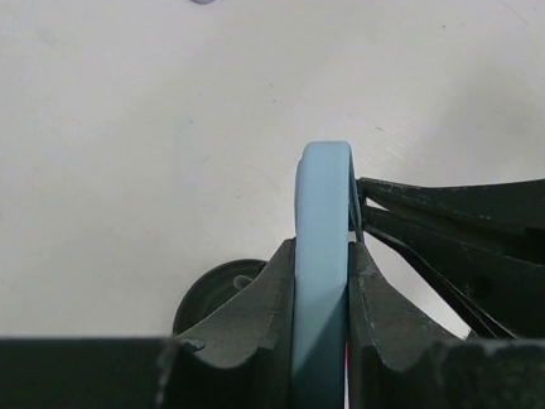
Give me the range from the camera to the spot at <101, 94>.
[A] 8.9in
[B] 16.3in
B
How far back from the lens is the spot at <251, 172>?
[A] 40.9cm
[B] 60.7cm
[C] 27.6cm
A
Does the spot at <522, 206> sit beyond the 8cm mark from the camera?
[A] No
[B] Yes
B
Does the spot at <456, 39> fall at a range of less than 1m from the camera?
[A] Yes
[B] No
A
